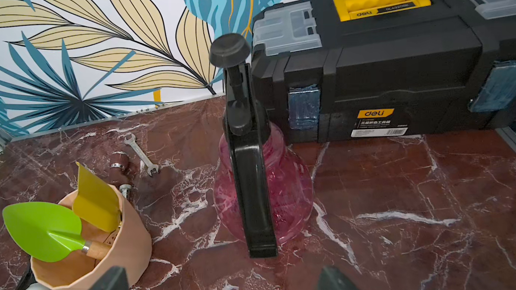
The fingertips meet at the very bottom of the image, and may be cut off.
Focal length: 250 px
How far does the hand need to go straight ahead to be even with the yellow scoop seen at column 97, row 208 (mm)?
167 mm
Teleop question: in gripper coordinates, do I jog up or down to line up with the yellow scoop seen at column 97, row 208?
down
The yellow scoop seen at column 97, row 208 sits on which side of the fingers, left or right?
left
